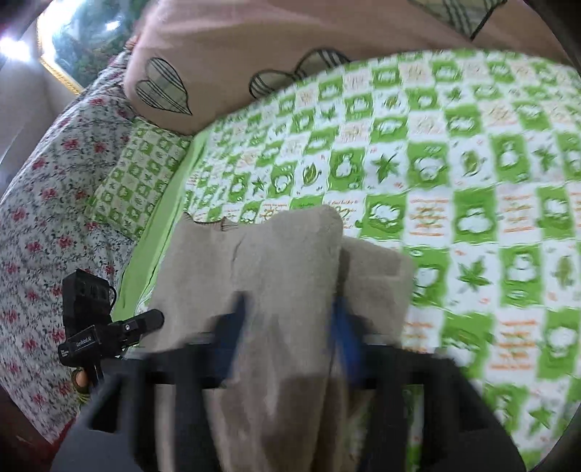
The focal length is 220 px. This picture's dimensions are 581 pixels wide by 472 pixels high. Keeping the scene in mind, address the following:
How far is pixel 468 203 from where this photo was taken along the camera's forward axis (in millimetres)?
128

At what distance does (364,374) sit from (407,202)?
0.467ft

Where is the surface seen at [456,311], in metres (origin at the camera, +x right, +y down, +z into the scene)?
(0.111, 0.046, 0.113)

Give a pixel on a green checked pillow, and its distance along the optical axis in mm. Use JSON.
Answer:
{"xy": [142, 163], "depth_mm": 496}

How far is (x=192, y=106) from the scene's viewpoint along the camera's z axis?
421mm

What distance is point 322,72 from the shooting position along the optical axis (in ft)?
0.878

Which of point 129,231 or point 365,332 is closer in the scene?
point 365,332

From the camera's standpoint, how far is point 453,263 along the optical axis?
12.7 cm

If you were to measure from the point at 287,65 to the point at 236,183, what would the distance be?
0.696ft

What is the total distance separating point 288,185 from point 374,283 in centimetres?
15.6

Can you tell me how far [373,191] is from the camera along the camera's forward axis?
18.4 centimetres

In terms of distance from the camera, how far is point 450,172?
14.1 cm

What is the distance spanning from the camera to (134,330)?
0.174 meters

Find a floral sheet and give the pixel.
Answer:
(43, 203)

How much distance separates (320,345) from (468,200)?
0.491ft

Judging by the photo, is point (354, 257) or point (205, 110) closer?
point (354, 257)

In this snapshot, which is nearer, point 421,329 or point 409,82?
point 421,329

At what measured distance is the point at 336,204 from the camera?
0.660ft

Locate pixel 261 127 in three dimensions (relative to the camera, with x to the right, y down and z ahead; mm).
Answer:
(-42, -184, 324)

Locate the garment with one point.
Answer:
[283, 290]
